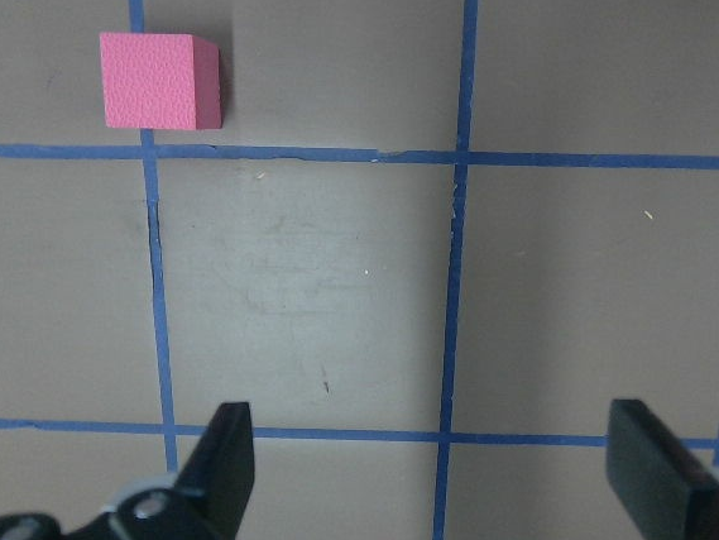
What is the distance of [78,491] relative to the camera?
546 millimetres

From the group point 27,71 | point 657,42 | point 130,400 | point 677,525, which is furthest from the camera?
point 130,400

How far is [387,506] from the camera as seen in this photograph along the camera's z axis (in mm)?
531

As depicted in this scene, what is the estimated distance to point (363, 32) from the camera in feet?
1.40

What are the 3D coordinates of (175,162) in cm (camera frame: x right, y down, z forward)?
(-14.2, -8.3, 46.1)

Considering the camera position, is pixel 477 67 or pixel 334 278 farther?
pixel 334 278

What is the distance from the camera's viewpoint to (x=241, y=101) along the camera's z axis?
446 millimetres

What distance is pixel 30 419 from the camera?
1.735ft

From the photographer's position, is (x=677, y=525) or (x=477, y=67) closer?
(x=677, y=525)

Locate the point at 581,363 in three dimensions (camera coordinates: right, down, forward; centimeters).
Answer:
(18.5, 7.8, 48.4)

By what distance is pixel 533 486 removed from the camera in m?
0.52

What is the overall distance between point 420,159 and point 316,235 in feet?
0.33

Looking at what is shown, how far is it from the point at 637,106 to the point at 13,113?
46.9cm

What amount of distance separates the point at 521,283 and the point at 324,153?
18.7 cm

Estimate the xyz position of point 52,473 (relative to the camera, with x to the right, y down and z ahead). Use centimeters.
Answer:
(-27.5, 18.3, 54.3)

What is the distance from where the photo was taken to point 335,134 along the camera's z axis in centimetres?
44.8

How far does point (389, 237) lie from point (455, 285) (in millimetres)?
66

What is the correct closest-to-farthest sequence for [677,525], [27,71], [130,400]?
[677,525], [27,71], [130,400]

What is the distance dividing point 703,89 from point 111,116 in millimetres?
418

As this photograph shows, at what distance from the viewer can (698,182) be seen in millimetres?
439

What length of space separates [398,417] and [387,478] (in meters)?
0.06

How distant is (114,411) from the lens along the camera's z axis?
0.52m
